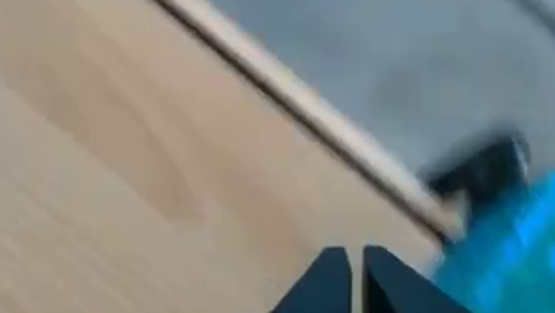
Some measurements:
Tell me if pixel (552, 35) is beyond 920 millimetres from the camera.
Yes
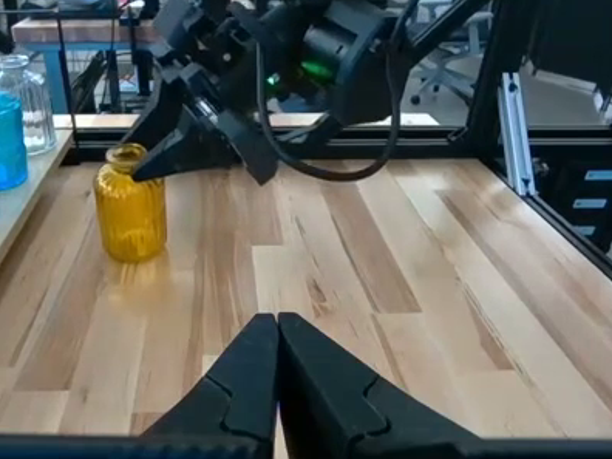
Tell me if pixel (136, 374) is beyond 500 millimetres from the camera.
No
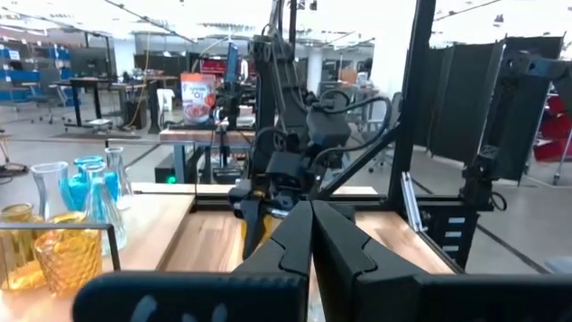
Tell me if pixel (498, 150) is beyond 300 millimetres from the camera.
Yes
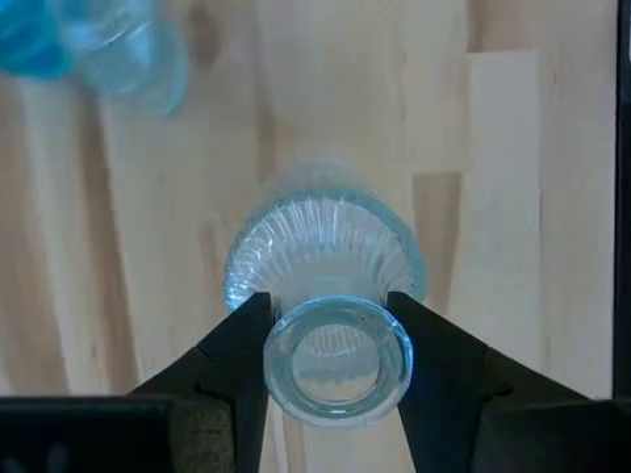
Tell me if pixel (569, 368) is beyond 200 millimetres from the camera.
Yes
